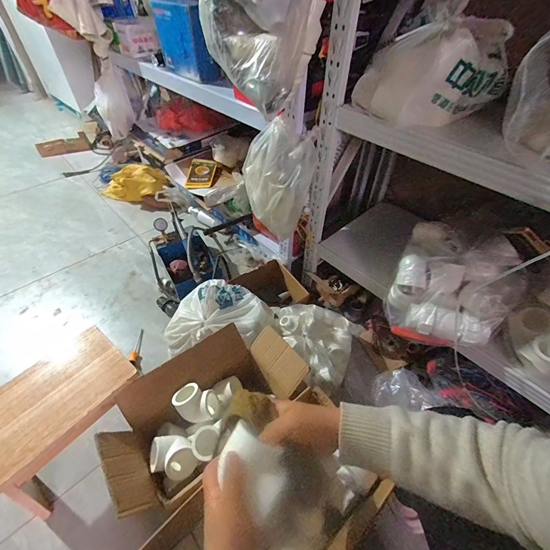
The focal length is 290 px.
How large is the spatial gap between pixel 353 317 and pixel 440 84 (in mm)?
767

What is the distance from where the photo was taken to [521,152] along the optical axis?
0.53m

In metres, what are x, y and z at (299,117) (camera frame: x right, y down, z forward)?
(0.063, -0.399, 0.733)

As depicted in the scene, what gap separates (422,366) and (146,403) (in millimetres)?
845

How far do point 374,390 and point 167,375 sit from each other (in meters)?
0.62

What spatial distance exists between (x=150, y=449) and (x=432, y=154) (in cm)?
88.4

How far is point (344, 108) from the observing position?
2.195ft

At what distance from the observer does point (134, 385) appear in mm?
672

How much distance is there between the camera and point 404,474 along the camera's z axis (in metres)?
0.33

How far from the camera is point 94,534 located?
0.66 meters

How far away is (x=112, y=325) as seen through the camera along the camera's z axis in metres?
1.04

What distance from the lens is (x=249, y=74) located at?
0.54 metres

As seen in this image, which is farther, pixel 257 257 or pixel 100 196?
pixel 100 196

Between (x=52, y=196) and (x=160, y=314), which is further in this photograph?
(x=52, y=196)

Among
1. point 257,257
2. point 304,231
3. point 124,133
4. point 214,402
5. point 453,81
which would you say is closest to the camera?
point 453,81

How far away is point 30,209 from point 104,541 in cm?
161.8

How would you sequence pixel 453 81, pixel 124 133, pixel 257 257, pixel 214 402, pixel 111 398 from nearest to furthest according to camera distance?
1. pixel 453 81
2. pixel 111 398
3. pixel 214 402
4. pixel 257 257
5. pixel 124 133

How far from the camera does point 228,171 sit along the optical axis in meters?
1.41

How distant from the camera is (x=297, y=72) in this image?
0.58m

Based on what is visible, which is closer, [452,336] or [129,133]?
[452,336]

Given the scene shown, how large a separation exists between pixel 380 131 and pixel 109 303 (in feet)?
3.50

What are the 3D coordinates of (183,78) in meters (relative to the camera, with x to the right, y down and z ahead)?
(-0.318, -0.686, 1.013)

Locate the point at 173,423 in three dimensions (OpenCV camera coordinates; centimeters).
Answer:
(-24.7, 35.9, 70.1)
